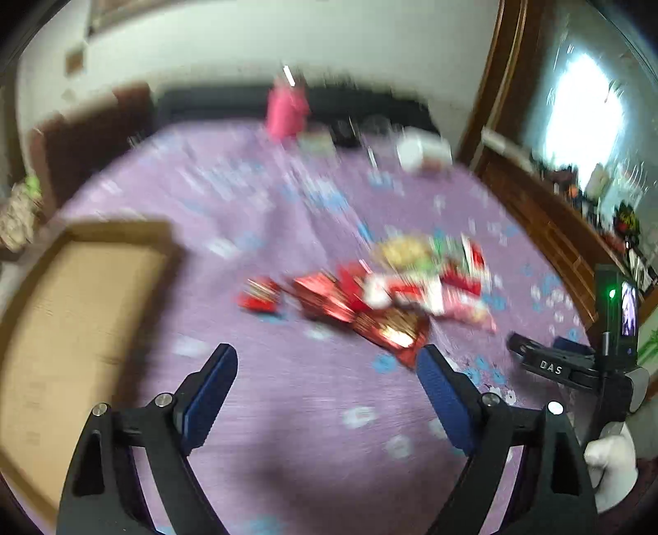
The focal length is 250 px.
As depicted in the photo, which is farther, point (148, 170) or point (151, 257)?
point (148, 170)

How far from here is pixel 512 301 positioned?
10.73 inches

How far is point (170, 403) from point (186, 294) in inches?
6.25

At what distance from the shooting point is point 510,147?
885 millimetres

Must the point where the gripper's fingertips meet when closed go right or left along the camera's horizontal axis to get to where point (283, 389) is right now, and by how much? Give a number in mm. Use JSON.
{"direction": "left", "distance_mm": 31}

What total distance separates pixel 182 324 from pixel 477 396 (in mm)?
206

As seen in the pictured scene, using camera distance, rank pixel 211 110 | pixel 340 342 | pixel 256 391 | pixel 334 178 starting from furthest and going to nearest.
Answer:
pixel 211 110 → pixel 334 178 → pixel 340 342 → pixel 256 391

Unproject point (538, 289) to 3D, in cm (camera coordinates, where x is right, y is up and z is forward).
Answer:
(34.0, -1.9, 30.1)

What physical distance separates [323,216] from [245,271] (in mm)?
129

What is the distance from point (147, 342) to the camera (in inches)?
6.42

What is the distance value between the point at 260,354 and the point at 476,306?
0.214m

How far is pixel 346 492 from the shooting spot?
11.9 cm

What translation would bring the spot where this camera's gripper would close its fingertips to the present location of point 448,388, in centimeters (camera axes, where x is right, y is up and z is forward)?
(4.3, -0.4, -5.5)

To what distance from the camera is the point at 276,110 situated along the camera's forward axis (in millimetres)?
459

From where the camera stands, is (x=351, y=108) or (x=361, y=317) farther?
(x=351, y=108)

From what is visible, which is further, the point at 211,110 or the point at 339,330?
the point at 211,110

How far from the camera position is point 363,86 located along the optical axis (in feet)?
3.968

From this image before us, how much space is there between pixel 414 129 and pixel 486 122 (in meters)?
0.501

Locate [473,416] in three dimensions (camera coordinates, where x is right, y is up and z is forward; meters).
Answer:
(0.045, -0.043, 0.060)

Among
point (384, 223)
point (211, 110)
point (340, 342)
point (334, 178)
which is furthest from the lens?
point (211, 110)

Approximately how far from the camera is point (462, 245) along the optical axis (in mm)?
331

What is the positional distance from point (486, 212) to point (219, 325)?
0.509m

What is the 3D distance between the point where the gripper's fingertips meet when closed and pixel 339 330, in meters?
0.080

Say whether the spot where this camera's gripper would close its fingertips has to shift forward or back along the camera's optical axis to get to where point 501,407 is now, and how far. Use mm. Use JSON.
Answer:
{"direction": "back", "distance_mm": 70}

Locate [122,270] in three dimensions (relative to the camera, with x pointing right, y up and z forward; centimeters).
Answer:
(-21.4, 0.8, 20.1)

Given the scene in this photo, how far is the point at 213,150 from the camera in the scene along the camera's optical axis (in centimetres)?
43.7

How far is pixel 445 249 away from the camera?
29.5 cm
